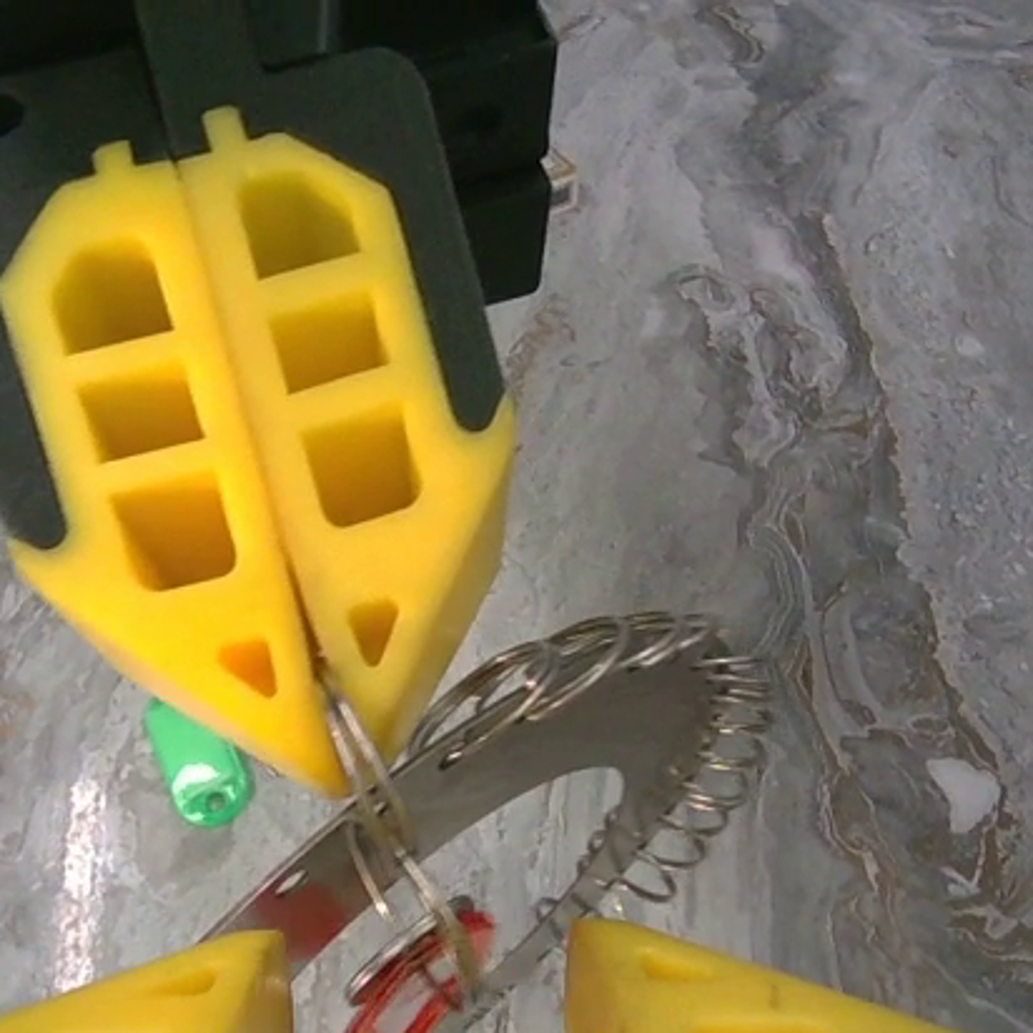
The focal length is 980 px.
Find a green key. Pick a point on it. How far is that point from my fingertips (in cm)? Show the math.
Where the fingertips would meet: at (430, 973), depth ≈ 9.3 cm
Green key: at (196, 770), depth ≈ 27.9 cm
Ahead = object depth - fingertip depth = 27.9 - 9.3 = 18.6 cm
Right of the fingertips ≈ -6.5 cm
Down from the fingertips ≈ 1.3 cm
Straight-line distance = sqrt(ahead^2 + right^2 + down^2) = sqrt(18.6^2 + (-6.5)^2 + 1.3^2) = 19.7 cm
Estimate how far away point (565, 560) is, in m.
0.319
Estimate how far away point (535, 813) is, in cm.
27.4
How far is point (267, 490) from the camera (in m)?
0.094
